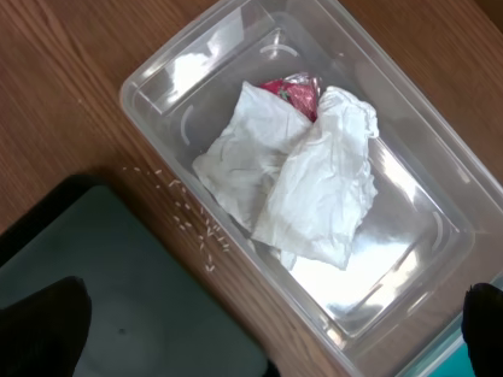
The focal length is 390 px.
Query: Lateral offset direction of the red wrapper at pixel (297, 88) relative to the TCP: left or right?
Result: Right
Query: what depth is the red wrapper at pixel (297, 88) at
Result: Approximately 38.8 centimeters
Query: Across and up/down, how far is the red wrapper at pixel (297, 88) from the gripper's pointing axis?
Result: 1.7 centimeters to the right, then 3.4 centimeters down
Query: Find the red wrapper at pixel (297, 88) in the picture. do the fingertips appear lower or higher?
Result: Lower
